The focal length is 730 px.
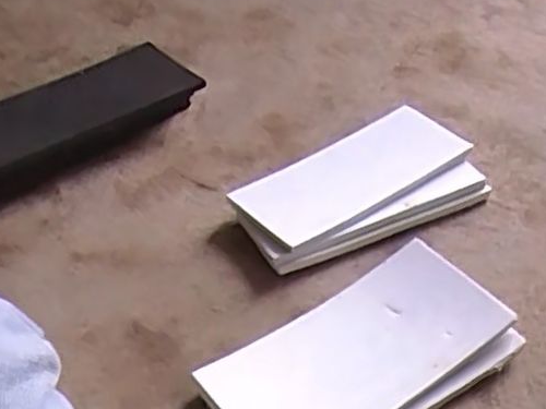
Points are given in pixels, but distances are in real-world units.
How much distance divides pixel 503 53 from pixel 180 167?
529 mm

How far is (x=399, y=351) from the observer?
0.668m

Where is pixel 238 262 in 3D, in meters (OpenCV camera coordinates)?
(-0.037, 0.064, 0.812)

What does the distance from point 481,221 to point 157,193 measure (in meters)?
0.389

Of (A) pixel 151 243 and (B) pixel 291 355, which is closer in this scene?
(B) pixel 291 355

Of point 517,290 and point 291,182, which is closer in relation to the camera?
point 517,290

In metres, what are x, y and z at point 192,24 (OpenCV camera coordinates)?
(-0.127, -0.288, 1.237)

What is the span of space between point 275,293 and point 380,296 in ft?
0.385

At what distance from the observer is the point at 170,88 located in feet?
3.254

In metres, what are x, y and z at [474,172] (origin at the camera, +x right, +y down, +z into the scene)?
(0.244, -0.039, 0.877)

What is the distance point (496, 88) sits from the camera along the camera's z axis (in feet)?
3.434

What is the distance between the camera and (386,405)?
0.627 metres

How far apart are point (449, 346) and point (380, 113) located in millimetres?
398

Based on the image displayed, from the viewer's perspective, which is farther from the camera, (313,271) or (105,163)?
(105,163)

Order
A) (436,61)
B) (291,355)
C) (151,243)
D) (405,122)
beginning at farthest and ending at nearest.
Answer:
(436,61) → (405,122) → (151,243) → (291,355)

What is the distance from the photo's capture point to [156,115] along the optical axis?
1.007 meters

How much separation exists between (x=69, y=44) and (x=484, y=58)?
25.34 inches

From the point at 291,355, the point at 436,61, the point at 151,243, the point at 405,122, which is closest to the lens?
the point at 291,355

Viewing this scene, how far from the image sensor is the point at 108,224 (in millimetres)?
878

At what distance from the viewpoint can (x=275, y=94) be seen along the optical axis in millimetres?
1059

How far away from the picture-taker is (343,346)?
0.675 metres

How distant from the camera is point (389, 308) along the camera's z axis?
2.344ft

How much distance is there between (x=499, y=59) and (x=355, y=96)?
249 millimetres
